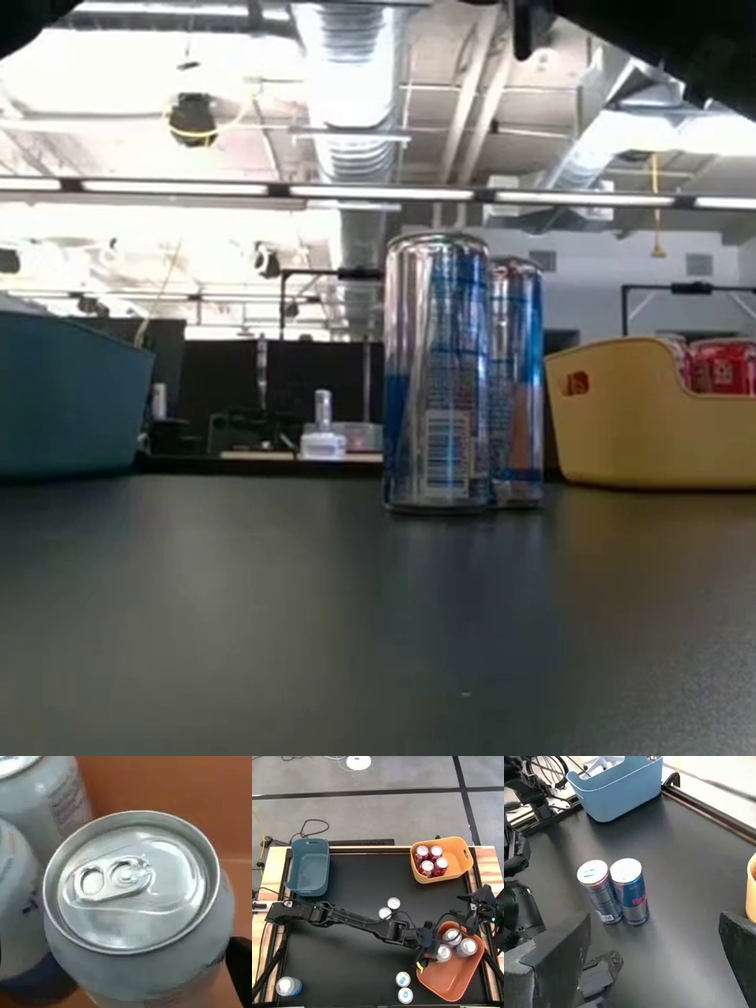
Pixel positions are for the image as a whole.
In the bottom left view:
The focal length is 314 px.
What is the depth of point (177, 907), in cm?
9.4
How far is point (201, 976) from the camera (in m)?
0.102
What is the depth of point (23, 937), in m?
0.142
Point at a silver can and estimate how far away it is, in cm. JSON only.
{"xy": [134, 917], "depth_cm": 9.6}
